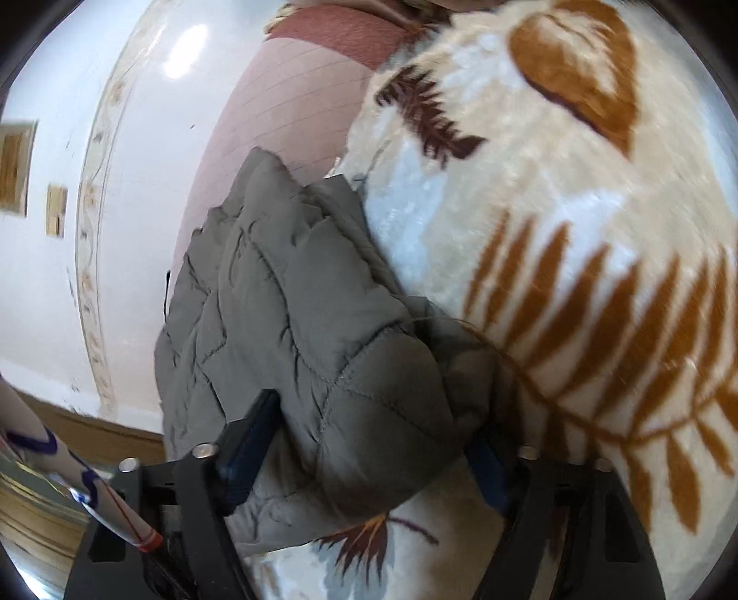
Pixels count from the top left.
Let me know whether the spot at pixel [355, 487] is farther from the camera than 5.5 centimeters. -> yes
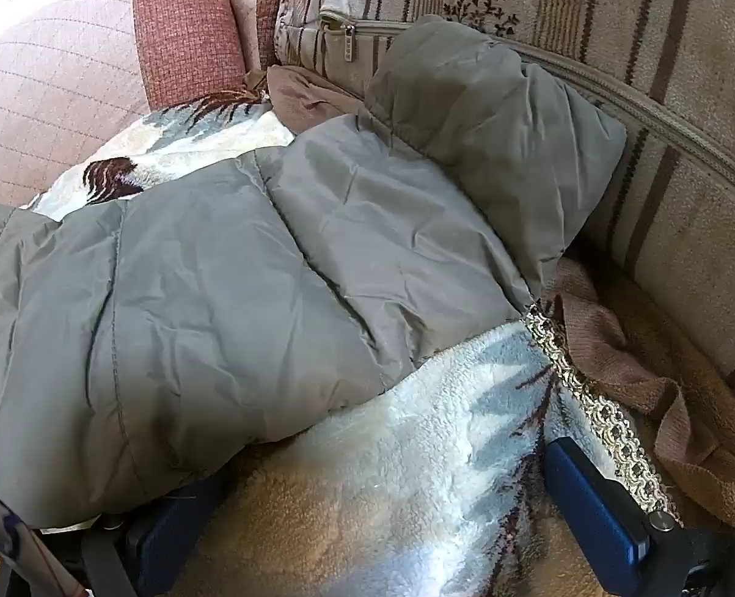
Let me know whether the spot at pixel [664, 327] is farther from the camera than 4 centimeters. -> yes
